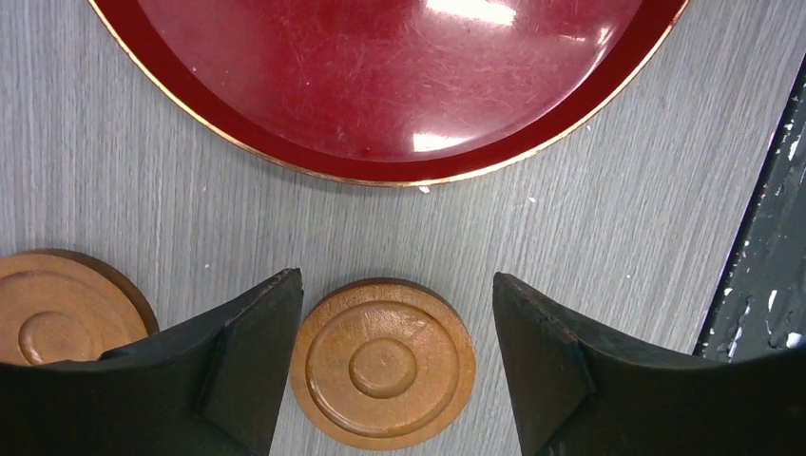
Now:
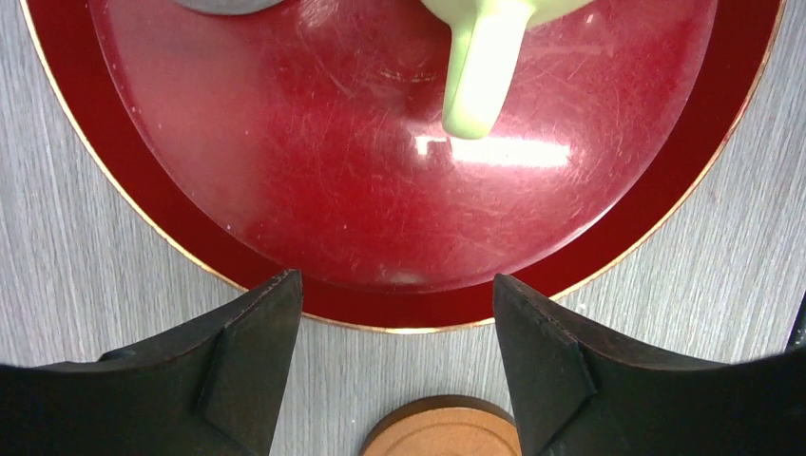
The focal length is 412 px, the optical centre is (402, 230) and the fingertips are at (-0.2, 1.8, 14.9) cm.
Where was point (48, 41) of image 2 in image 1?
out of view
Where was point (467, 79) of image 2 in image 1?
out of view
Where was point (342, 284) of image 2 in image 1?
[299, 142]
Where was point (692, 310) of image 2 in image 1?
[637, 218]
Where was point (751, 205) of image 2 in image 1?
[698, 116]
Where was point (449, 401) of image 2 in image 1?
[393, 282]
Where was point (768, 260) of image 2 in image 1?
[712, 175]
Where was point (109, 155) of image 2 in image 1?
out of view
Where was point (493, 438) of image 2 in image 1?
[433, 323]
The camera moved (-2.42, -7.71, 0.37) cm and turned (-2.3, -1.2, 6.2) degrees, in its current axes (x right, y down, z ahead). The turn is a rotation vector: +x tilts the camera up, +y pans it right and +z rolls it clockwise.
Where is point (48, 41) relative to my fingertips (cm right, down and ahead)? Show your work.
Same point in image 1: out of view, so can't triangulate
Depth by eye ≈ 15.9 cm
Right of the camera ≈ -13.8 cm
Down from the camera ≈ -7.4 cm
Offset = (right, down, depth) - fingertips = (-13.8, -7.4, 15.9) - (-0.2, 1.8, 14.9) = (-13.6, -9.2, 1.0) cm
Would closing now pinch that exact spot? no
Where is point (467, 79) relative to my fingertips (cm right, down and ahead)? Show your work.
Same point in image 1: out of view, so can't triangulate
Depth by eye ≈ 11.0 cm
Right of the camera = (x - centre x) × depth / focal length = (467 - 402) × 11.0 / 412 = 1.7 cm
Down from the camera = (y - centre y) × depth / focal length = (79 - 230) × 11.0 / 412 = -4.0 cm
Offset = (right, down, depth) - fingertips = (1.7, -4.0, 11.0) - (-0.2, 1.8, 14.9) = (1.9, -5.8, -3.9) cm
Would closing now pinch that exact spot? no
